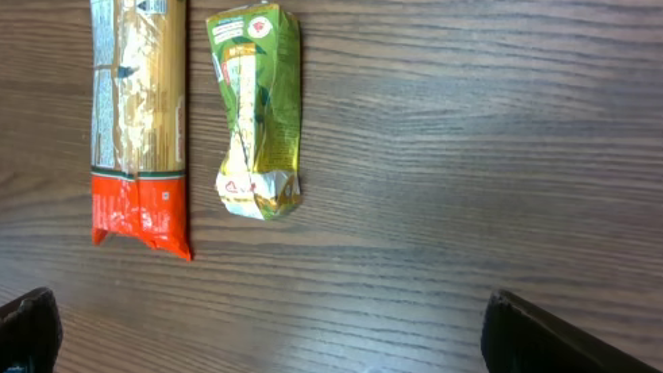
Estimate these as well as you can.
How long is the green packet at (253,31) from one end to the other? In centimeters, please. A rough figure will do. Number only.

14

